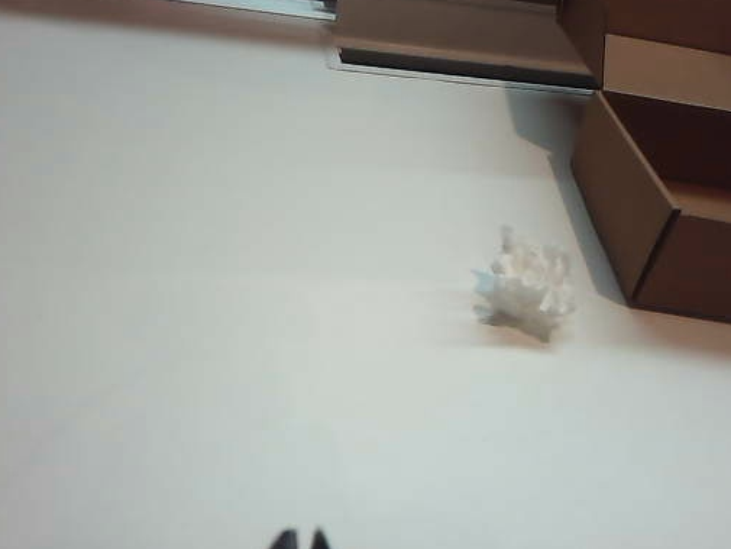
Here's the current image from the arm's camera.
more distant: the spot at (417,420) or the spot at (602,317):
The spot at (602,317).
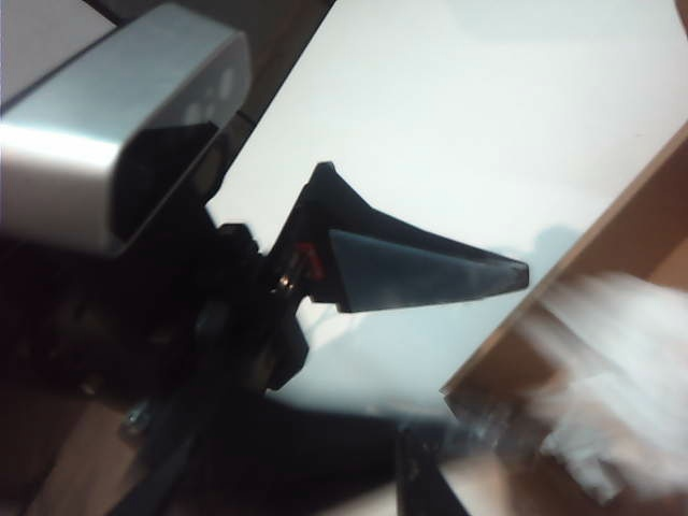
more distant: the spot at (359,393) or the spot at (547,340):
The spot at (359,393).
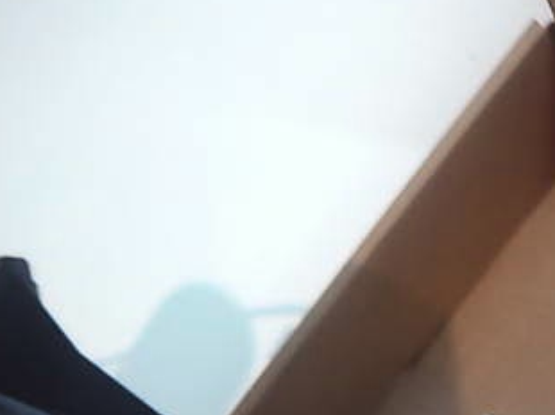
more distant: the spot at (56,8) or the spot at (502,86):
The spot at (56,8).
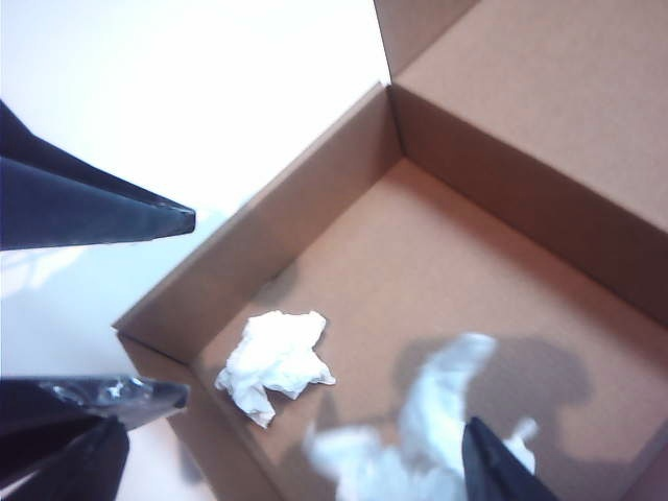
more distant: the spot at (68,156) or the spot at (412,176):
The spot at (412,176).
